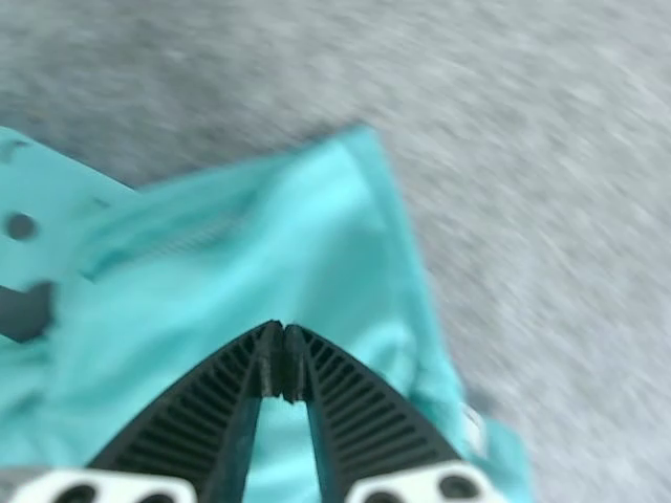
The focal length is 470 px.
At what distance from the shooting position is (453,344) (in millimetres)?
188

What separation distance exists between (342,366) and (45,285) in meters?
0.120

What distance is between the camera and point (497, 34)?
19.0 centimetres

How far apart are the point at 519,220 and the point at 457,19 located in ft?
0.272

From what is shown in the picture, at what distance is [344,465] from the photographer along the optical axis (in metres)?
0.083

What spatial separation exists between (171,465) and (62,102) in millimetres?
144

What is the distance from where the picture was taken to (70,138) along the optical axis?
0.172 meters

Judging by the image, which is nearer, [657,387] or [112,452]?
[112,452]

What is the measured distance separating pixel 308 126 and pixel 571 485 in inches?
7.07

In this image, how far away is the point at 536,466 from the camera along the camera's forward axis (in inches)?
7.59

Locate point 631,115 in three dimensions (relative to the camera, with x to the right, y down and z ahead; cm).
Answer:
(12.4, -5.4, 19.6)

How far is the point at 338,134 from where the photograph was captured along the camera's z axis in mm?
182

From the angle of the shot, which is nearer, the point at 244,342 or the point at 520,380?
the point at 244,342

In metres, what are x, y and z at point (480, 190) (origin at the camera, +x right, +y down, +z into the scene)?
(0.060, -0.022, 0.189)

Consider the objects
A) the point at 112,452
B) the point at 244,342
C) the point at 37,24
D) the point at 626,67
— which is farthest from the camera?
the point at 626,67

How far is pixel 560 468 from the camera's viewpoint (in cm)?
19.4

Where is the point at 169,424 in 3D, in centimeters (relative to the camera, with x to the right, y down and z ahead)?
(-2.9, 3.3, 8.7)

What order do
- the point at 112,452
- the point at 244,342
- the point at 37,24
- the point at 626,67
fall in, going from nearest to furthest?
the point at 112,452, the point at 244,342, the point at 37,24, the point at 626,67

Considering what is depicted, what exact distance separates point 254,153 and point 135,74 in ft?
0.166

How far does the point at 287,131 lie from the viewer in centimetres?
18.0

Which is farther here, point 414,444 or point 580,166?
point 580,166

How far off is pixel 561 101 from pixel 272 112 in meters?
0.116

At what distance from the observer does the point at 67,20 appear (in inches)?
6.78
